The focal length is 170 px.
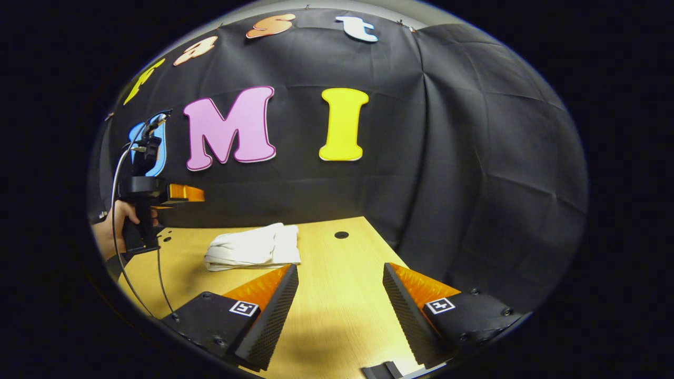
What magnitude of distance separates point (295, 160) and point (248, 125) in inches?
8.77

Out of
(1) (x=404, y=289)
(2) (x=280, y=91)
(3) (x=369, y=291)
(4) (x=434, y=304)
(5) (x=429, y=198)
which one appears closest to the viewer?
(4) (x=434, y=304)

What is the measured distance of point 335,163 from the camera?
596mm

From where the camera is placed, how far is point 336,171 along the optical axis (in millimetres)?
610

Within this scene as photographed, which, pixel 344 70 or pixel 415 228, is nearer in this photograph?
pixel 344 70

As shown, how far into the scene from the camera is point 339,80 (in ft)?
1.589

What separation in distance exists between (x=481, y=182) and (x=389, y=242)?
52.1cm

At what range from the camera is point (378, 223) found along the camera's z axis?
736 mm

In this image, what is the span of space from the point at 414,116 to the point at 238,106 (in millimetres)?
678

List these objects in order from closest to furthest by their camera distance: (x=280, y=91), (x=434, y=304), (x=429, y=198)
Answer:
1. (x=434, y=304)
2. (x=280, y=91)
3. (x=429, y=198)

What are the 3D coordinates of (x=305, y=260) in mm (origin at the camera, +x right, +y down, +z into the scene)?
(-97, 226, 457)

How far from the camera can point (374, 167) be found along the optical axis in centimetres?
63.8

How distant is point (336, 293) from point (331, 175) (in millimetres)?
441

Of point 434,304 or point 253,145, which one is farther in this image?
point 253,145

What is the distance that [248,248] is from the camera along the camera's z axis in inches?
17.88

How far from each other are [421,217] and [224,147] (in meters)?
0.820

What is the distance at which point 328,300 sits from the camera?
0.307m

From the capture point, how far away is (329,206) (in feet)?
2.178

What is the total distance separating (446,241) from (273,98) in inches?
35.63

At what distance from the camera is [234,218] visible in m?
0.586

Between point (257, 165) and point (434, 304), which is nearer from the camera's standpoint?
point (434, 304)

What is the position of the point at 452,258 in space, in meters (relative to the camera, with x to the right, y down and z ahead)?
(0.501, 0.322, 0.558)

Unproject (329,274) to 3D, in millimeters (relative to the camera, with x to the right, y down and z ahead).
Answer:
(-21, 242, 397)
